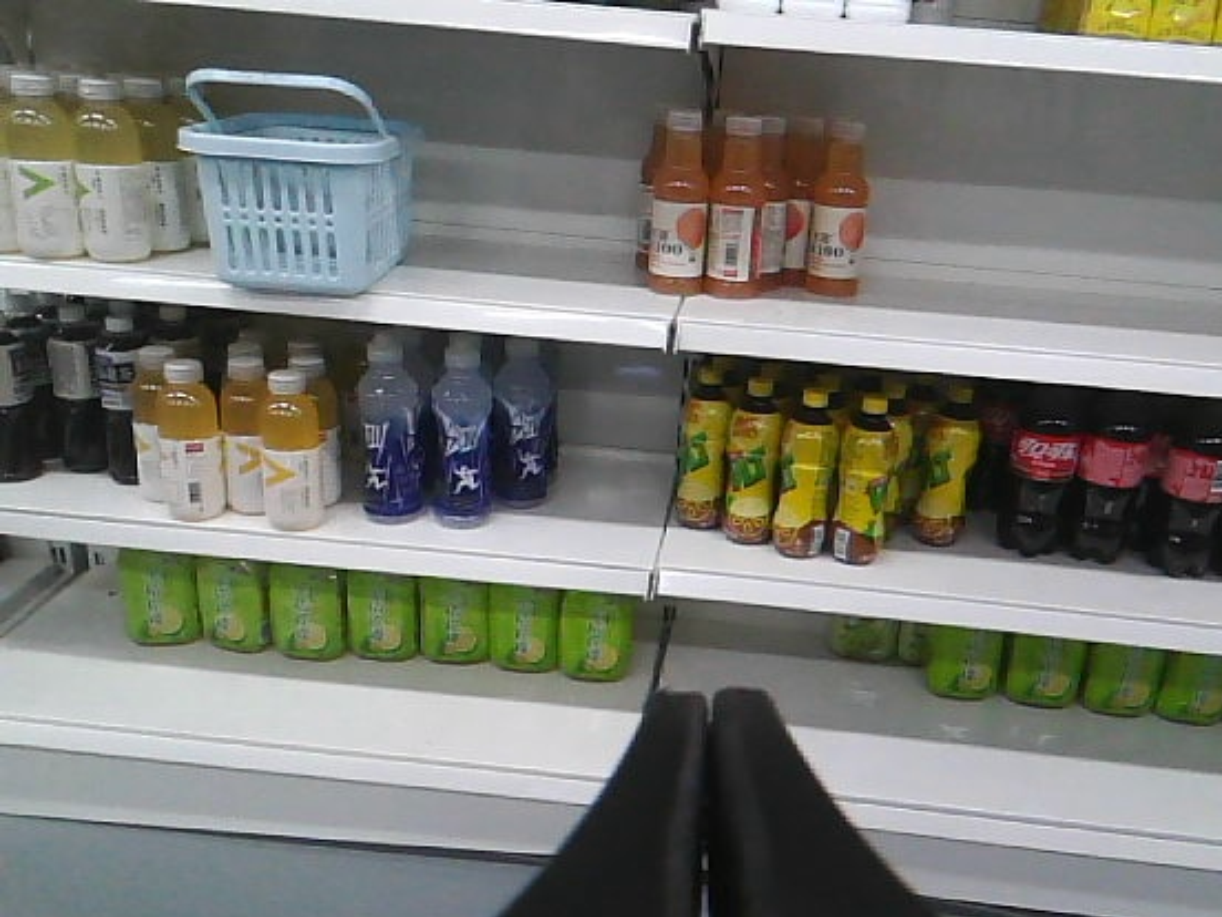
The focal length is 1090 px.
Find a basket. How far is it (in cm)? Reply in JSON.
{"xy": [295, 198], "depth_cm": 109.2}
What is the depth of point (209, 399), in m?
1.27
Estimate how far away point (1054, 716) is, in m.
1.50
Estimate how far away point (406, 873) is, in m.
1.36
